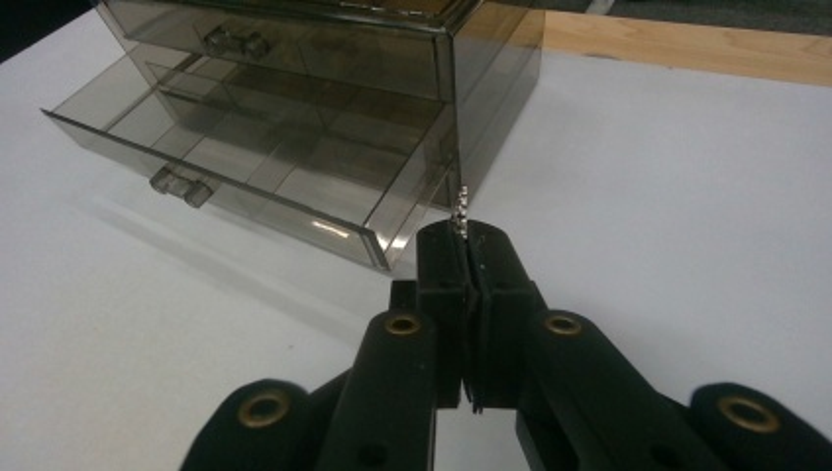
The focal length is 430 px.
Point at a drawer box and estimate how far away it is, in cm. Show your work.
Pixel: (311, 112)
Opposite edges: (69, 134), (505, 134)
Size in pixels = 505 - 69 = 436 px
True size ≈ 25.2 cm
Distance = focal length * true size / size in pixels = 430 * 25.2 / 436 = 24.9 cm
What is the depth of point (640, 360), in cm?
17.8
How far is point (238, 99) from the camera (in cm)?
25.6
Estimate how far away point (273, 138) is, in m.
0.268
